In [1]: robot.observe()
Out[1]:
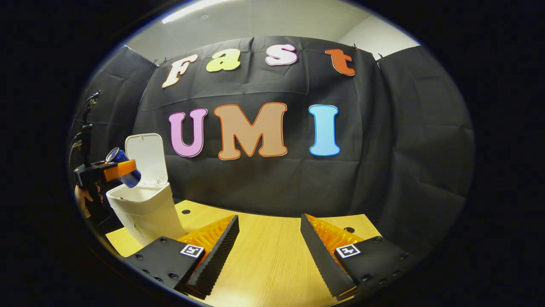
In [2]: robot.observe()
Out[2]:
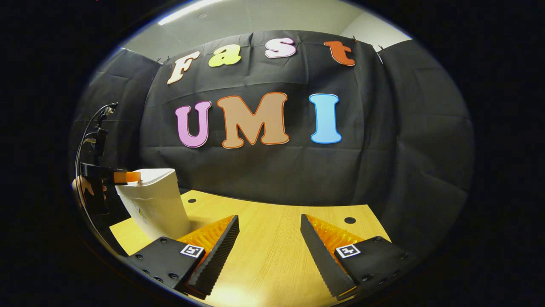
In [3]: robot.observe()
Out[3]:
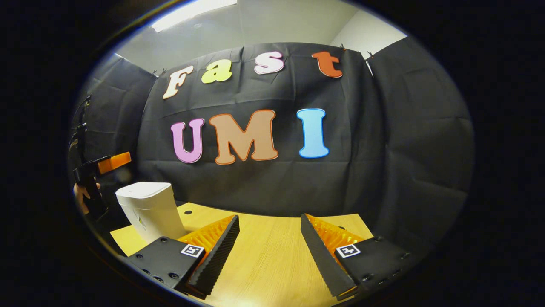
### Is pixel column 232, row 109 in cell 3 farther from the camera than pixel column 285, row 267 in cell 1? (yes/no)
Yes

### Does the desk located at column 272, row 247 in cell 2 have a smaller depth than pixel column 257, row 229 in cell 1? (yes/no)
Yes

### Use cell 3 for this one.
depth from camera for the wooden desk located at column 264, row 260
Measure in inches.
~15.0 in

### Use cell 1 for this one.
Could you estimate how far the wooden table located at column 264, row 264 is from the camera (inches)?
~13.7 in

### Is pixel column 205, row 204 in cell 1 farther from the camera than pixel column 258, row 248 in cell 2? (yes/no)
Yes

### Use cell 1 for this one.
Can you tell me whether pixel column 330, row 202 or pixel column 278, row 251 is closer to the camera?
Pixel column 278, row 251

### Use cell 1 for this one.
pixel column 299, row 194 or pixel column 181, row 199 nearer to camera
Pixel column 299, row 194

